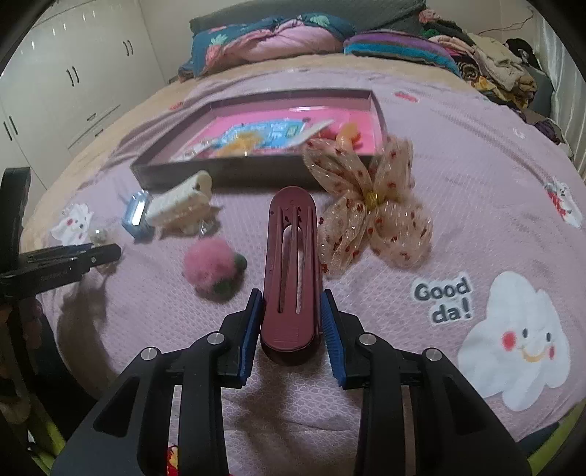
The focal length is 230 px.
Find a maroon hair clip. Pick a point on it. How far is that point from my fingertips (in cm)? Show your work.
Where the fingertips would meet: at (292, 302), depth ≈ 12.9 cm
Maroon hair clip: at (290, 271), depth ≈ 12.2 cm
Forward = object depth - fingertip depth = 12.2 - 12.9 = -0.7 cm
Right of the fingertips ≈ -0.1 cm
Down from the fingertips ≈ -2.0 cm
Total distance = √(forward² + right² + down²) = √((-0.7)² + (-0.1)² + (-2.0)²) = 2.1 cm
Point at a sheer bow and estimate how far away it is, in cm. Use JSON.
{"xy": [370, 208], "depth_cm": 14.8}
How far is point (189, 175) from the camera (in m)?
0.213
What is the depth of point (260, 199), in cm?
19.8
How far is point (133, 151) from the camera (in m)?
0.370
